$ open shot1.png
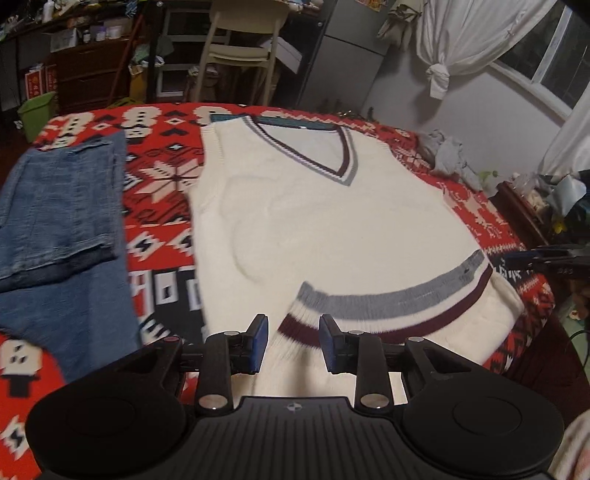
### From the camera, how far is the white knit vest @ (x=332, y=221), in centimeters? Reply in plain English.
The white knit vest @ (x=332, y=221) appears at a camera distance of 30.6 cm.

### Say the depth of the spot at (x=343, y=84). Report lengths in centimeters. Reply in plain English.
Seen from the camera, the spot at (x=343, y=84) lies at a depth of 156.4 cm.

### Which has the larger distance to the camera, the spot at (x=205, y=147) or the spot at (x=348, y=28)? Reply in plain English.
When the spot at (x=205, y=147) and the spot at (x=348, y=28) are compared by camera distance, the farther is the spot at (x=348, y=28).

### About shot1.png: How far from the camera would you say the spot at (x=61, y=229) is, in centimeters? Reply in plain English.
The spot at (x=61, y=229) sits 17.5 cm from the camera.

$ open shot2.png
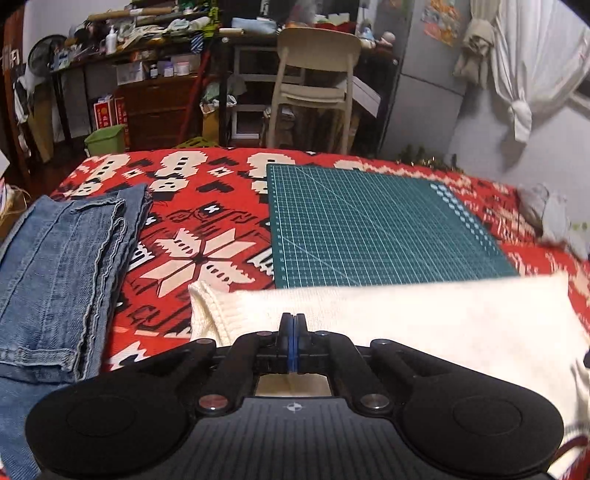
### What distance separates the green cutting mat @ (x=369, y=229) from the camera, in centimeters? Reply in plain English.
The green cutting mat @ (x=369, y=229) sits 28.2 cm from the camera.

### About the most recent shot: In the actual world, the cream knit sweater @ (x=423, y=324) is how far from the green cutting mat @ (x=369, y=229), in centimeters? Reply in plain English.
The straight-line distance between the cream knit sweater @ (x=423, y=324) and the green cutting mat @ (x=369, y=229) is 13.3 cm.

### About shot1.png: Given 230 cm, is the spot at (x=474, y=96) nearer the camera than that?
Yes

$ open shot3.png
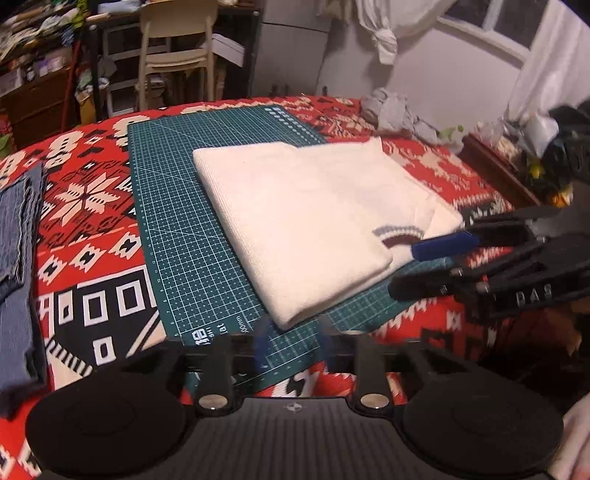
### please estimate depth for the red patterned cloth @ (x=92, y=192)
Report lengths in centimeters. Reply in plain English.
The red patterned cloth @ (x=92, y=192) lies at roughly 25.3 cm from the camera.

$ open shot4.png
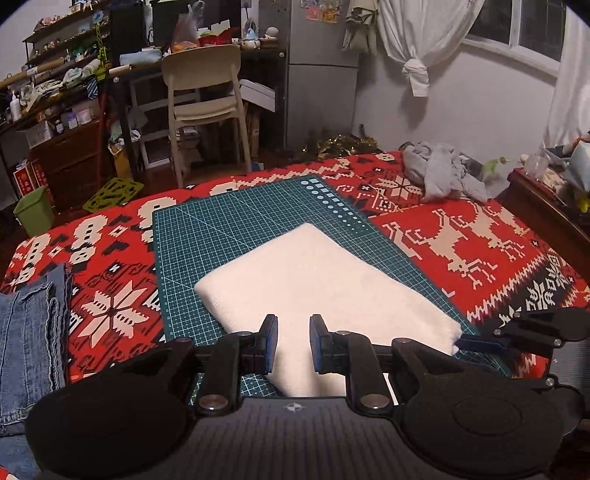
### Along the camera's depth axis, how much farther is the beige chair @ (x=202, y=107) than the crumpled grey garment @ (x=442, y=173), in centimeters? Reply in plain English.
The depth of the beige chair @ (x=202, y=107) exceeds that of the crumpled grey garment @ (x=442, y=173) by 72.5 cm.

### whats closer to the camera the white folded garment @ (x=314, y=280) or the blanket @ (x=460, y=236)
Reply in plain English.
When the white folded garment @ (x=314, y=280) and the blanket @ (x=460, y=236) are compared by distance to the camera, the closer is the white folded garment.

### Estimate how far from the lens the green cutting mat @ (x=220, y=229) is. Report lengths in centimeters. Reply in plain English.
The scene depth at the green cutting mat @ (x=220, y=229) is 37.1 cm.

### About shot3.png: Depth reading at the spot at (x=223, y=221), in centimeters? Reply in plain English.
The depth of the spot at (x=223, y=221) is 23.0 cm.

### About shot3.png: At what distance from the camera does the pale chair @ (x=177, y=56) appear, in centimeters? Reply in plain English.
Measured from the camera, the pale chair @ (x=177, y=56) is 99.0 cm away.

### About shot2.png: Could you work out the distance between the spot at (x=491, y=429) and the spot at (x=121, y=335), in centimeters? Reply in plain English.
The vector from the spot at (x=491, y=429) to the spot at (x=121, y=335) has a length of 20.6 cm.

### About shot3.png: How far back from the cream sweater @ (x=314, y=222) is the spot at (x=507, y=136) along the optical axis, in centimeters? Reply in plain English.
With the cream sweater @ (x=314, y=222) set to zero depth, the spot at (x=507, y=136) sits at 47.5 cm.

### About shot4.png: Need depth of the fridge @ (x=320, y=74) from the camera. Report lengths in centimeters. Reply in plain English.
Relative to the camera, the fridge @ (x=320, y=74) sits at a depth of 140.2 cm.

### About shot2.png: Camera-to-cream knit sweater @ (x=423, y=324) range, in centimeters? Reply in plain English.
Looking through the camera, the cream knit sweater @ (x=423, y=324) is about 17.4 cm away.

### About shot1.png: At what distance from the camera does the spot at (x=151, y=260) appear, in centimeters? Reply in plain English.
The range from the camera to the spot at (x=151, y=260) is 22.0 cm.

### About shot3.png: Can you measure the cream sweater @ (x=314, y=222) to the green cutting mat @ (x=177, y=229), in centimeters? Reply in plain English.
The Euclidean distance from the cream sweater @ (x=314, y=222) to the green cutting mat @ (x=177, y=229) measures 12.8 cm.

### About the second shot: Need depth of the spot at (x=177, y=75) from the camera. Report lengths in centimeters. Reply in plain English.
The spot at (x=177, y=75) has a depth from the camera of 121.8 cm.

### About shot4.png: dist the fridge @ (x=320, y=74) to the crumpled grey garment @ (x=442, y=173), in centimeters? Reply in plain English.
The fridge @ (x=320, y=74) and the crumpled grey garment @ (x=442, y=173) sit about 136.6 cm from each other.

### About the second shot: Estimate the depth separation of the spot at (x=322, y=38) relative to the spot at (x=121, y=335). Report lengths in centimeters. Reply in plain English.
Depth-wise, the spot at (x=322, y=38) exceeds the spot at (x=121, y=335) by 66.2 cm.

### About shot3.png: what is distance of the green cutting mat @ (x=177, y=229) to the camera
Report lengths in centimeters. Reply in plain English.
From the look of it, the green cutting mat @ (x=177, y=229) is 24.2 cm from the camera.

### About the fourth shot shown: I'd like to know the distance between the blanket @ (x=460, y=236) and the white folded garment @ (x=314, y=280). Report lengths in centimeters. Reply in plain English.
The blanket @ (x=460, y=236) and the white folded garment @ (x=314, y=280) are 28.7 cm apart.

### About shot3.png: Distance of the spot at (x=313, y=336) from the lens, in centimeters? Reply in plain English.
The distance from the camera to the spot at (x=313, y=336) comes out to 20.2 cm.

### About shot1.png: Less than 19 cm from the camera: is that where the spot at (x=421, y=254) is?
No

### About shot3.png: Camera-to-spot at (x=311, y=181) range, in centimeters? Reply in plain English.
The distance from the camera to the spot at (x=311, y=181) is 28.3 cm.

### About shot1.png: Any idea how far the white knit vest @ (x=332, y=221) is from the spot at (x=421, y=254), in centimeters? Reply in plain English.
Measured in 3D, the distance from the white knit vest @ (x=332, y=221) to the spot at (x=421, y=254) is 12.1 cm.

